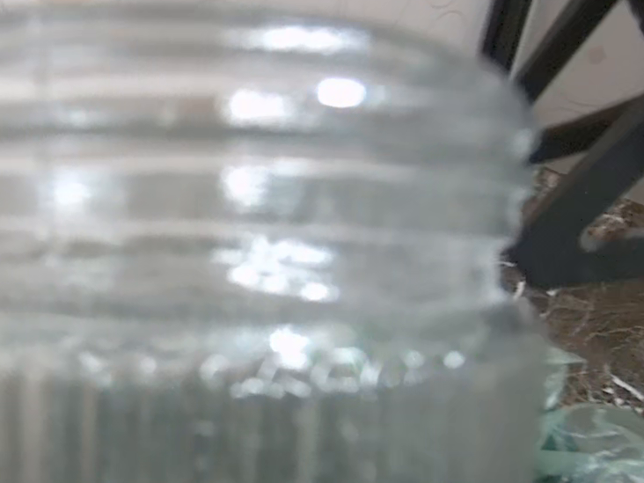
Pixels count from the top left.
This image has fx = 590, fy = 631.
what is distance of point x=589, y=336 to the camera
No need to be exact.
~62 centimeters.
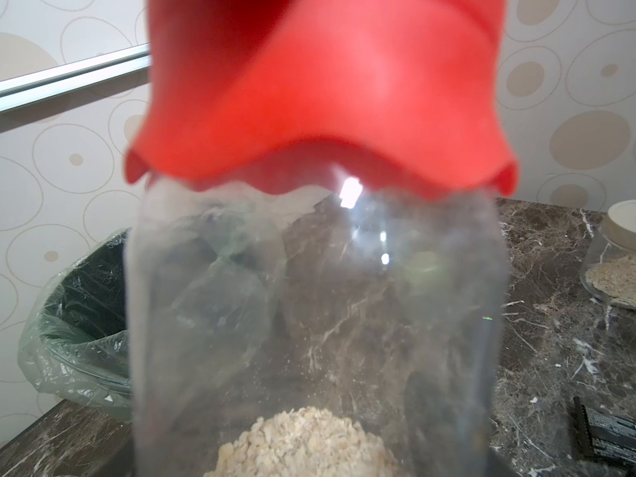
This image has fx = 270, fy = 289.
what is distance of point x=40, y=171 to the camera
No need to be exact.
~39 centimeters.
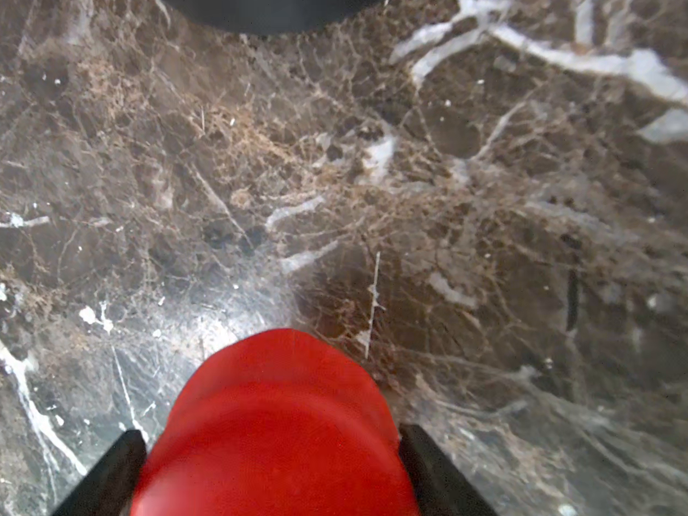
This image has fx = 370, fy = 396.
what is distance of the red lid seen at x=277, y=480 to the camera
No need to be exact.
~7 centimeters.
